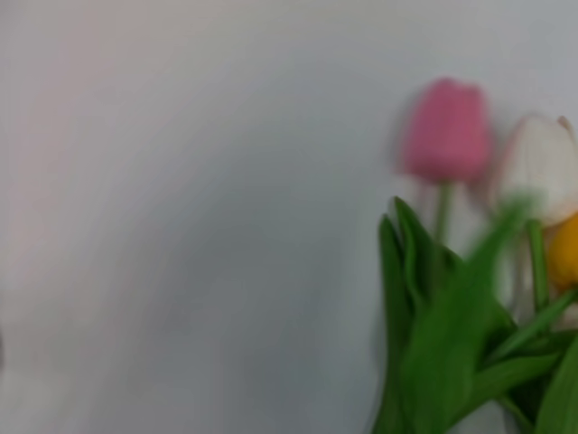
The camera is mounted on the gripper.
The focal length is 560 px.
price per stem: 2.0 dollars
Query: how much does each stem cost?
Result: each stem costs 2.0 dollars.
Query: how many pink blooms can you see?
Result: just one
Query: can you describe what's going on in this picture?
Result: a few tulips with big green leaves are bunched up on the right side, in pink, white and a yellow-orange that's cut off by the edge. the rest of the view is a plain, pale grey-white surface. the image is dim and a bit blurry.
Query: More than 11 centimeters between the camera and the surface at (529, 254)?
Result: yes
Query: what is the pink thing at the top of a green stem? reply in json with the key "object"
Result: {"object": "tulip"}
